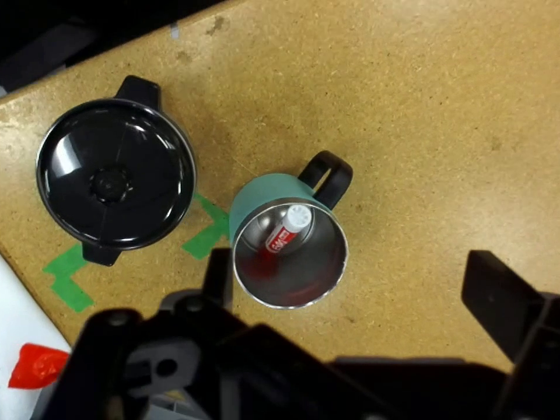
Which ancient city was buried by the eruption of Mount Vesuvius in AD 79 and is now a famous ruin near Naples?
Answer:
Pompeii
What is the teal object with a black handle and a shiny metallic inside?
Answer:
It is a mug.
What distance is the thermos @ (263, 192) from the camera at in centimeters? Format: JSON
Answer:
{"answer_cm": 34.4}
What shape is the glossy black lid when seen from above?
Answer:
The lid is round.
distance camera point (545, 94)
Use centimeters. Format: JSON
Answer:
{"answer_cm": 43.3}
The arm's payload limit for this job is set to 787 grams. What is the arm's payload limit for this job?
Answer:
The payload limit is 787 grams.
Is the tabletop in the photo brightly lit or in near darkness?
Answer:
The tabletop is brightly lit.
What's the z-distance of point (293, 221) from the camera in centimeters? Format: JSON
Answer:
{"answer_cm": 31.4}
